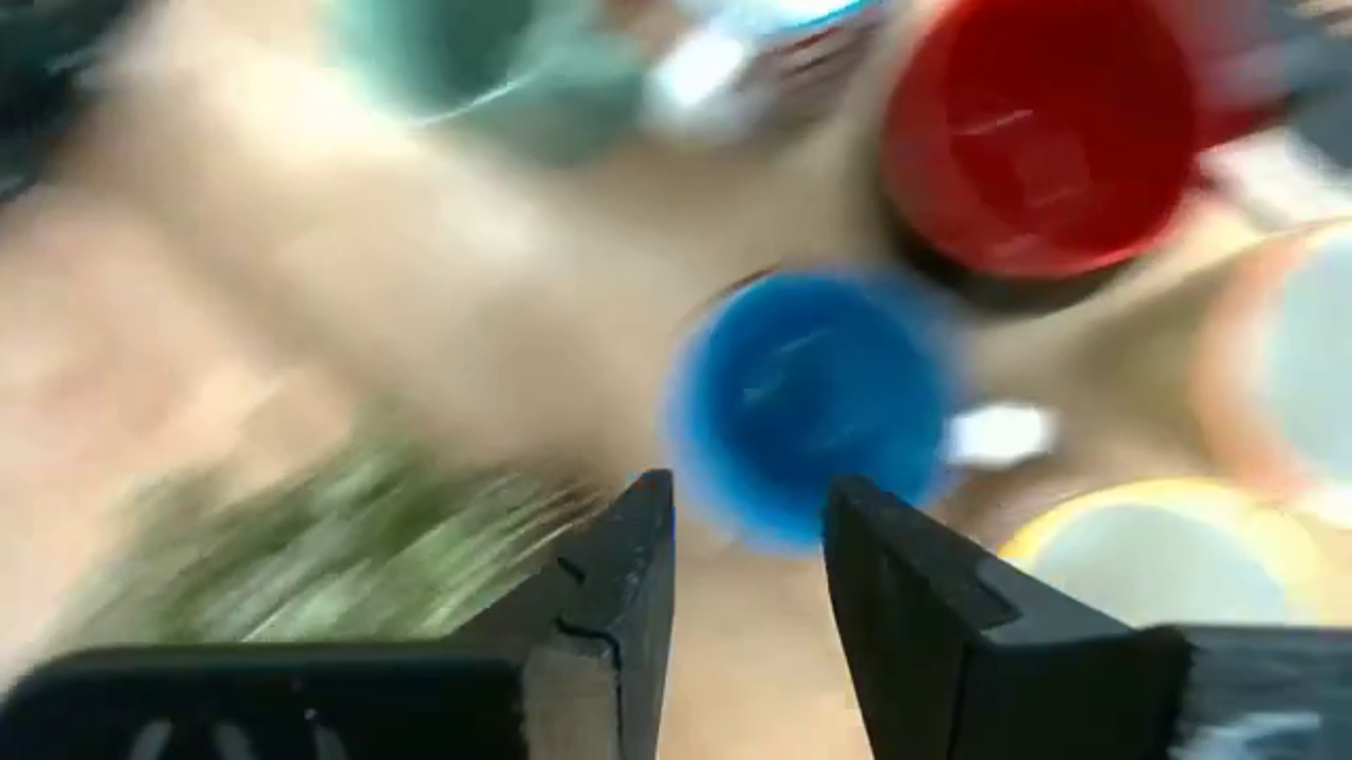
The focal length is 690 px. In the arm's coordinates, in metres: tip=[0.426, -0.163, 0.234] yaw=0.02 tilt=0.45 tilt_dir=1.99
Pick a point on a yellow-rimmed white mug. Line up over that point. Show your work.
Yellow-rimmed white mug: pixel (1167, 549)
Where the gripper would land: (793, 448)
Error right in the picture: about 0.105 m
Error up in the picture: about -0.023 m
Picture right, in the arm's axes = (cos(yaw), sin(yaw)) = (cos(0.02), sin(0.02)) = (1.000, 0.020)
Picture up, in the arm's axes = (-sin(yaw), cos(yaw)) = (-0.020, 1.000)
Move = error right * picture right + error up * picture up = 0.105 * (1.000, 0.020) + (-0.023) * (-0.020, 1.000) = (0.105, -0.021) m
Goal = tip + move = (0.426, -0.163) + (0.105, -0.021) = (0.531, -0.184) m
Length of the move = sqrt(0.105^2 + (-0.021)^2) = 0.107 m
Already lined up (within 0.02 m)? 0.107 >= 0.02, so no
